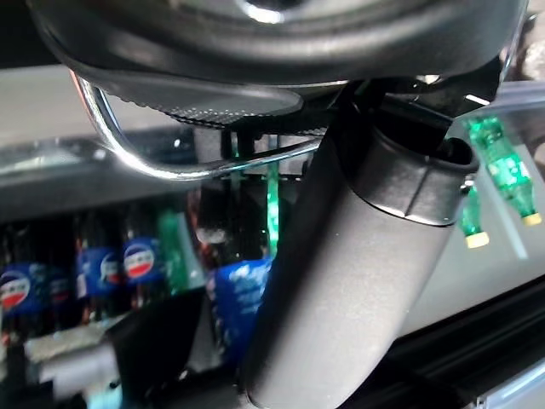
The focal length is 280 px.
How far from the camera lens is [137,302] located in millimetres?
392

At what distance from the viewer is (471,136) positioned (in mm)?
472

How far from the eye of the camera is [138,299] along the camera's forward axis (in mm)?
392

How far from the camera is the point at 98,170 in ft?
0.99

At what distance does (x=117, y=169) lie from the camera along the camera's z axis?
312 mm

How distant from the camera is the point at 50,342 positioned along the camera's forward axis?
372 mm

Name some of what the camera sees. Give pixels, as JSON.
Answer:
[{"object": "wire handle", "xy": [129, 145]}]

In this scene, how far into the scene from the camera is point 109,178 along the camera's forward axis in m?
0.33

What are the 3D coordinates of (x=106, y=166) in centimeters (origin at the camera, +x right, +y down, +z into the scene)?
(-18.9, -3.7, 29.9)

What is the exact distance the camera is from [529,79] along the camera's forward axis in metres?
0.43
